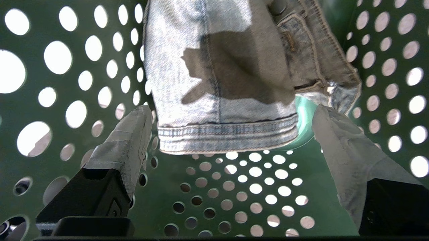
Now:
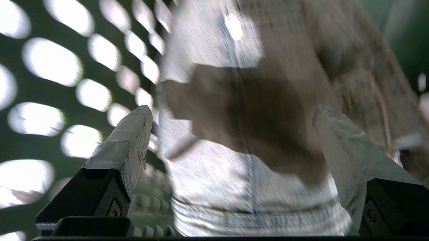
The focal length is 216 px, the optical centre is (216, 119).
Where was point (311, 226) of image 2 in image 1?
[262, 133]
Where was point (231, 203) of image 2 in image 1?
[203, 118]
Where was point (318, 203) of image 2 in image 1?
[268, 116]
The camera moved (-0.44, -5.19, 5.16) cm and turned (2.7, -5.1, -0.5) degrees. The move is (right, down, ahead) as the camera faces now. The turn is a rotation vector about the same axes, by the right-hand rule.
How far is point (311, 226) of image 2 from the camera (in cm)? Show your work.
Match in image 1: (262, 133)
Lens distortion: small
Corrected for the turn = (262, 133) rotated by (-2.7, 5.1, 0.5) degrees = (283, 144)
Shift in y = 144 − 226 = -82 px
Pixels from centre = 144 − 119 = 25 px
Depth = (focal length × move down − pixels from centre × move ahead) ÷ shift = (216 × (-5.19) − 25 × 5.16) ÷ (-82) = (-1121.04 − 129) ÷ (-82) = -1250.04 ÷ (-82) = 15.2 cm
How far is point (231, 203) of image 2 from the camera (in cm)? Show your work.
Match in image 1: (203, 118)
Lens distortion: small
Corrected for the turn = (203, 118) rotated by (-2.7, 5.1, 0.5) degrees = (222, 128)
Shift in y = 128 − 203 = -75 px
Pixels from centre = 128 − 119 = 9 px
Depth = (focal length × move down − pixels from centre × move ahead) ÷ shift = (216 × (-5.19) − 9 × 5.16) ÷ (-75) = (-1121.04 − 46.44) ÷ (-75) = -1167.48 ÷ (-75) = 15.6 cm
